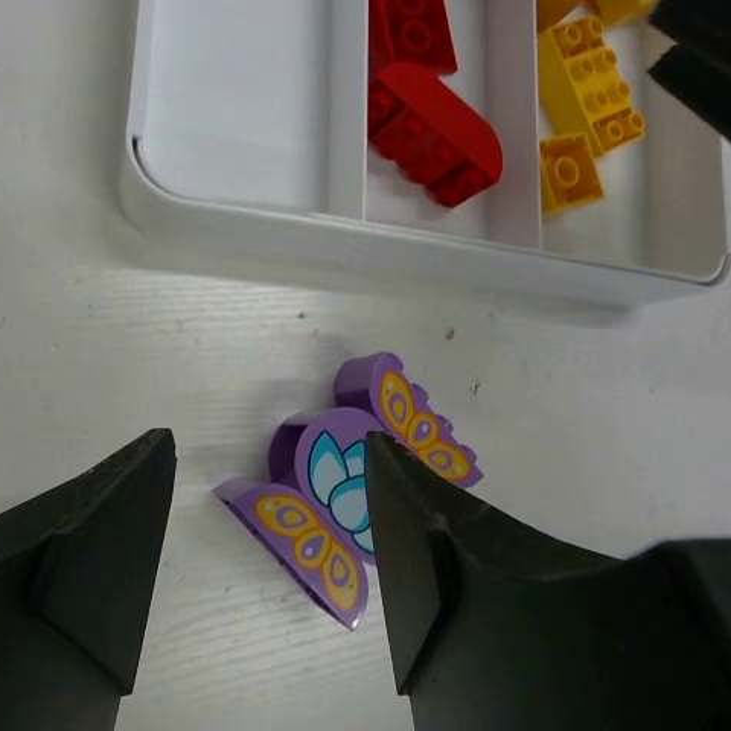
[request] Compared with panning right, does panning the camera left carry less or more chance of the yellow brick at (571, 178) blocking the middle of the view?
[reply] less
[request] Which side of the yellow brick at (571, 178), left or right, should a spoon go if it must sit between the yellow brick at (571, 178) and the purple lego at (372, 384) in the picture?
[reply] left
